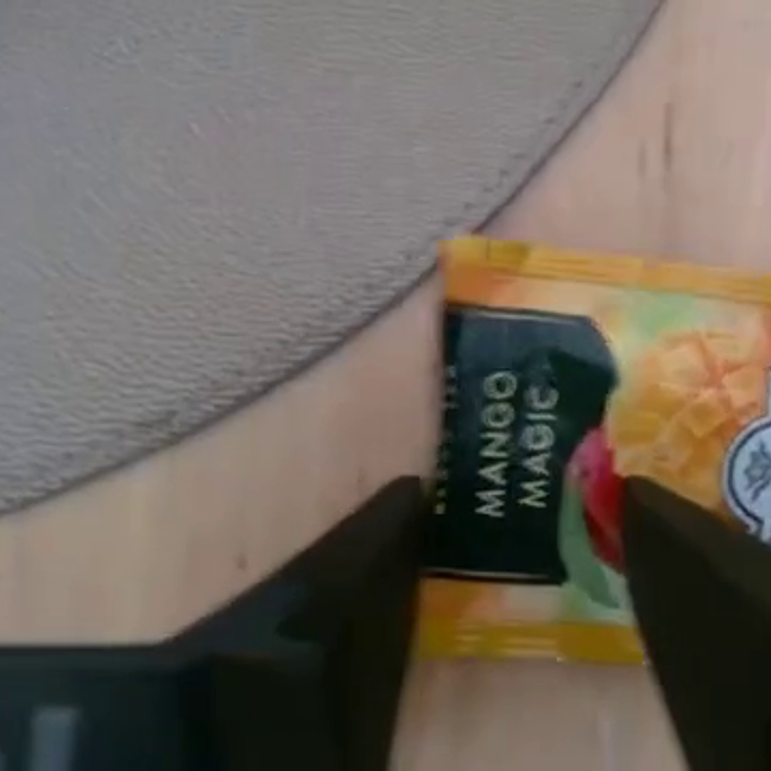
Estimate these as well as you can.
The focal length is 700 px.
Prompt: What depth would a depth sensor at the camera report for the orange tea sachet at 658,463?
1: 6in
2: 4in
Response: 2

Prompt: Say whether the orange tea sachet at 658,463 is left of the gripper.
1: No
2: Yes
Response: 1

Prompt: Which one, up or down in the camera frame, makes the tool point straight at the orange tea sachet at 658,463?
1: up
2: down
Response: 1

